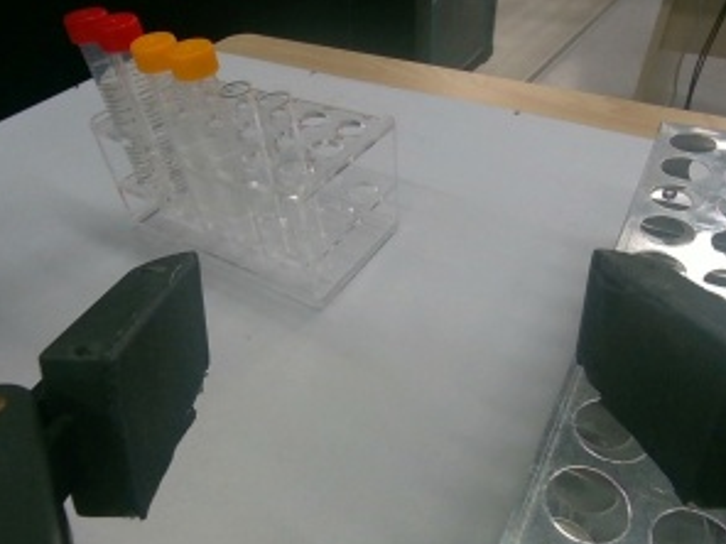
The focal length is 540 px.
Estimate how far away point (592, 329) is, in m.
0.097
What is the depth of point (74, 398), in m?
0.068
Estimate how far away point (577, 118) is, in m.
0.447
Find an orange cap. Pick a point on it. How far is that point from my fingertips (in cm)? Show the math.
Where the fingertips would meet: pixel (397, 320), depth ≈ 11.2 cm
Orange cap: pixel (192, 57), depth ≈ 22.7 cm
Ahead = object depth - fingertip depth = 22.7 - 11.2 = 11.5 cm
Right of the fingertips ≈ -7.8 cm
Down from the fingertips ≈ -10.6 cm
Distance = √(ahead² + right² + down²) = √(11.5² + (-7.8)² + (-10.6)²) = 17.5 cm
